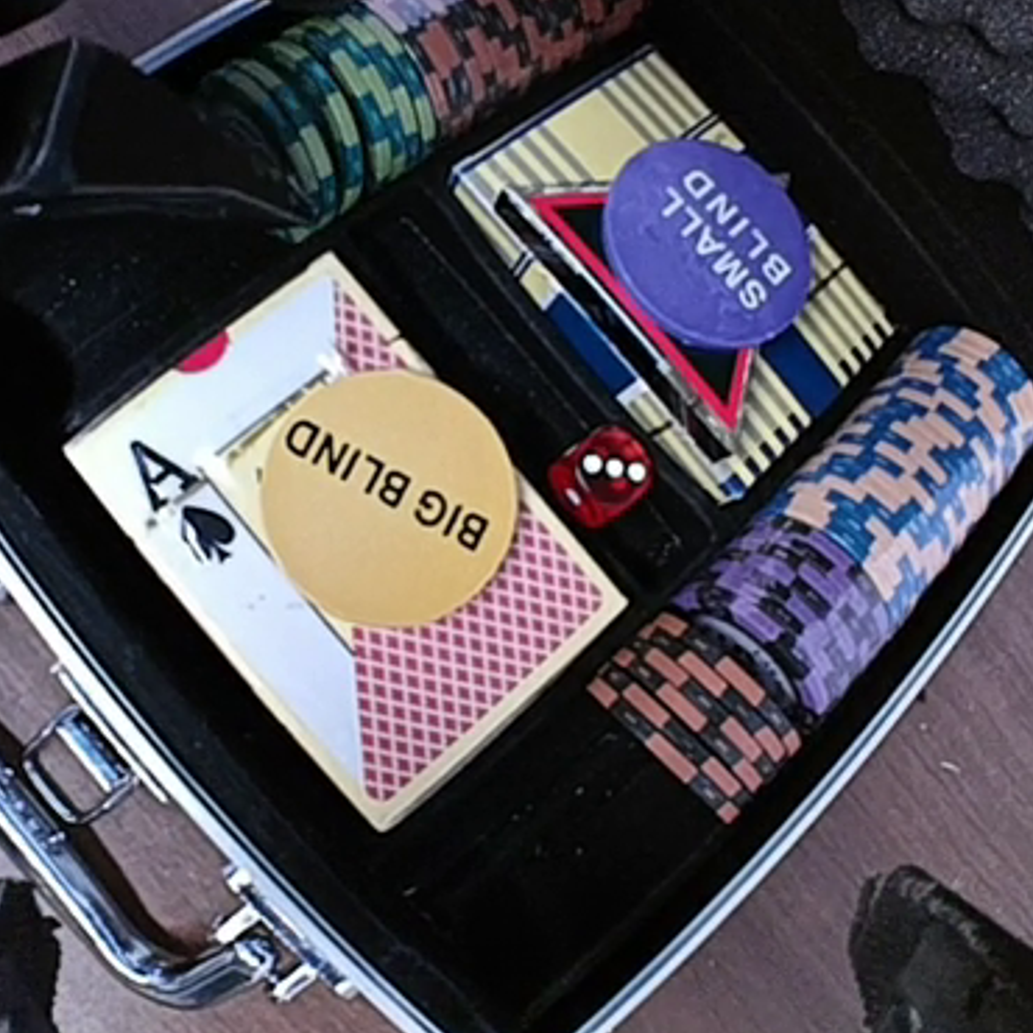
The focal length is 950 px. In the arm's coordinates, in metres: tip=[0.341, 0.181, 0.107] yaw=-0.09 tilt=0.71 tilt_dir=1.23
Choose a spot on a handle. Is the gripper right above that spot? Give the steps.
Handle: at (180, 981)
Where the gripper would land: (373, 845)
Offset right in the picture ~ -0.037 m
Offset up in the picture ~ -0.028 m
Picture right, in the arm's axes = (cos(yaw), sin(yaw)) = (cos(-0.09), sin(-0.09)) = (0.996, -0.090)
Picture up, in the arm's axes = (-sin(yaw), cos(yaw)) = (0.090, 0.996)
Move = offset right * picture right + offset up * picture up = -0.037 * (0.996, -0.090) + (-0.028) * (0.090, 0.996) = (-0.039, -0.025) m
Target = tip + move = (0.341, 0.181) + (-0.039, -0.025) = (0.302, 0.156) m
Distance to move = sqrt((-0.039)**2 + (-0.025)**2) = 0.046 m
Lined up (within 0.02 m)? 0.046 >= 0.02, so no
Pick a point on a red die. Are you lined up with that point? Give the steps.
Red die: at (601, 478)
Where the gripper would land: (373, 845)
Offset right in the picture ~ 0.046 m
Offset up in the picture ~ 0.070 m
Picture right, in the arm's axes = (cos(yaw), sin(yaw)) = (cos(-0.09), sin(-0.09)) = (0.996, -0.090)
Picture up, in the arm's axes = (-sin(yaw), cos(yaw)) = (0.090, 0.996)
Move = offset right * picture right + offset up * picture up = 0.046 * (0.996, -0.090) + 0.070 * (0.090, 0.996) = (0.052, 0.066) m
Target = tip + move = (0.341, 0.181) + (0.052, 0.066) = (0.393, 0.247) m
Distance to move = sqrt(0.052**2 + 0.066**2) = 0.084 m
Lined up (within 0.02 m)? 0.084 >= 0.02, so no
